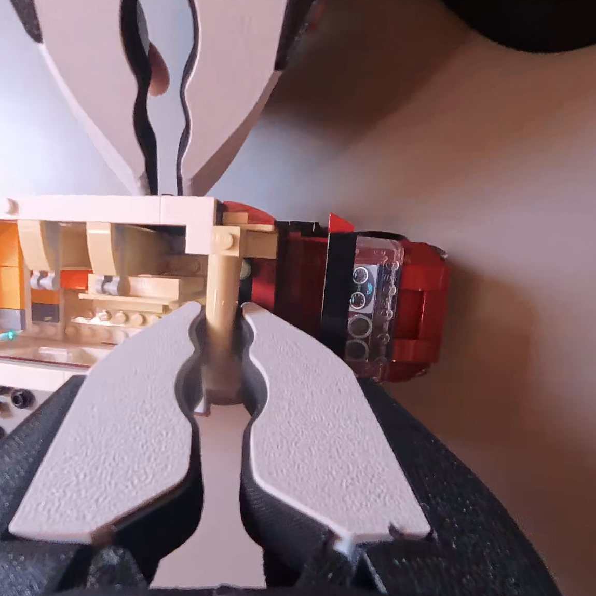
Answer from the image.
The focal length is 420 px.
Estimate the distance that separates the point at [41, 581] and the point at [505, 217].
Options: 2.4 centimeters | 18.8 centimeters | 4.8 centimeters | 9.5 centimeters
18.8 centimeters

Estimate the distance that separates the point at [447, 384] and the point at [104, 516].
Options: 15.8 centimeters | 23.0 centimeters
15.8 centimeters

Estimate the distance that separates the point at [392, 178] and the point at [134, 3].
Options: 46.4 centimeters | 11.1 centimeters | 22.7 centimeters | 94.8 centimeters
11.1 centimeters

How far away from the viewer does the point at [41, 581] sit?
Options: 7.7 centimeters | 12.3 centimeters | 3.0 centimeters | 4.8 centimeters
4.8 centimeters

What's the z-distance of the point at [323, 455] from the camera?
Options: 7.6 centimeters | 3.8 centimeters | 0.9 centimeters | 1.9 centimeters
7.6 centimeters

What's the distance to the point at [134, 3] from the camera position?
Options: 7.6 centimeters | 11.2 centimeters
11.2 centimeters

